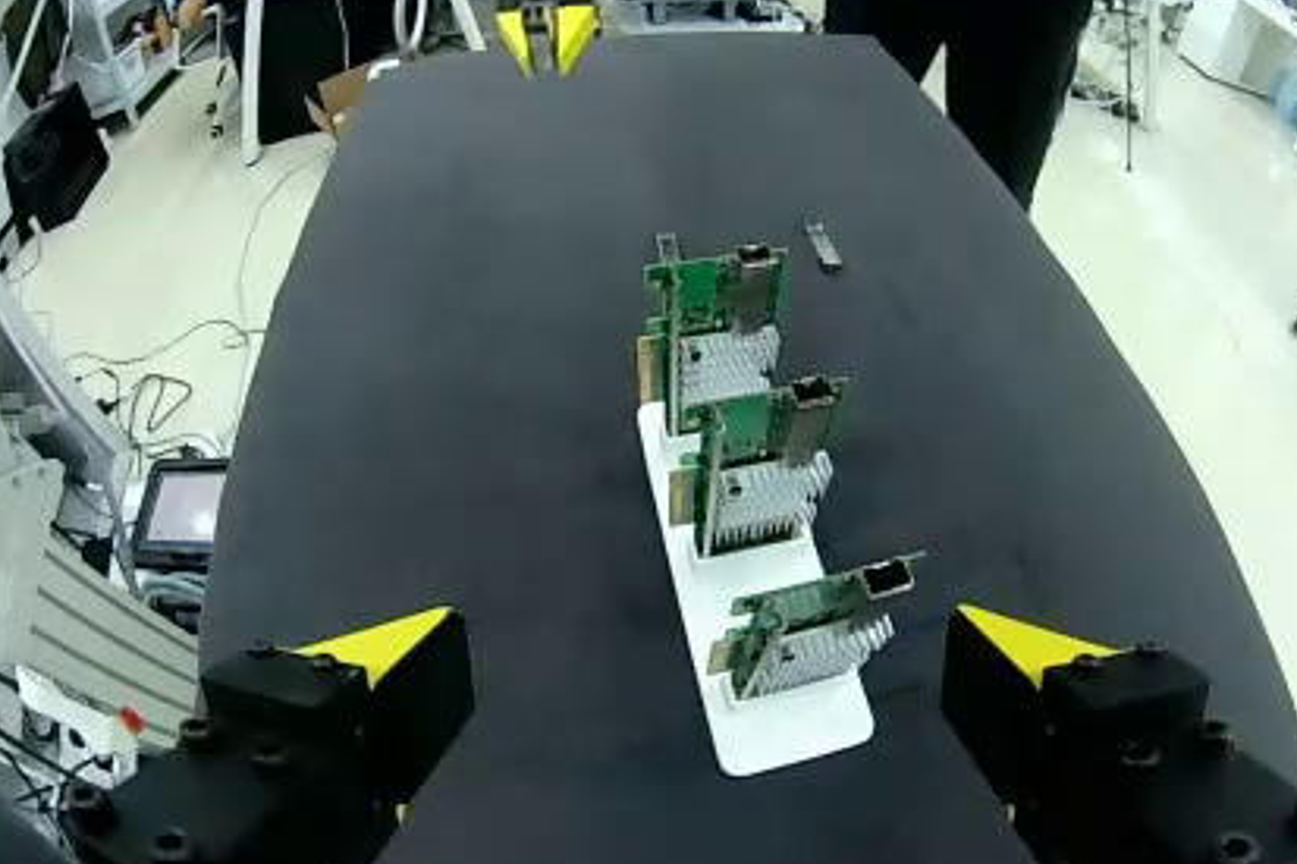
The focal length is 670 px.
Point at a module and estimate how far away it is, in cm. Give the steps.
Pixel: (714, 337)
Endpoints: (642, 333), (777, 345)
Size in pixels = √((777 − 642)² + (345 − 333)²) = 136 px
Actual size ≈ 6.5 cm
Depth = focal length × actual size / size in pixels = 670 × 6.5 / 136 = 32.0 cm
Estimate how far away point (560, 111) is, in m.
0.642
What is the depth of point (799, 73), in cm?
71.9
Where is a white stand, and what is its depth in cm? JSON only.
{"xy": [818, 721], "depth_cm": 30.1}
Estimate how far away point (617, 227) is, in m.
0.527
